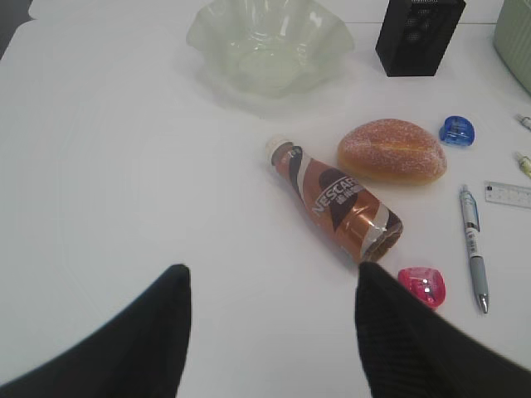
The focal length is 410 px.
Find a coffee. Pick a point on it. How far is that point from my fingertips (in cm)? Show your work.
Where the fingertips would meet: at (273, 292), depth: about 12.0 cm
Coffee: at (335, 199), depth: about 37.9 cm
Forward = object depth - fingertip depth = 37.9 - 12.0 = 25.9 cm
Right of the fingertips: about 6.3 cm
Down from the fingertips: about -1.9 cm
Distance = sqrt(forward^2 + right^2 + down^2) = sqrt(25.9^2 + 6.3^2 + (-1.9)^2) = 26.7 cm
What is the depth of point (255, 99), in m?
0.547
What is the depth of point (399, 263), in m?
0.401
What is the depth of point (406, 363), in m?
0.082
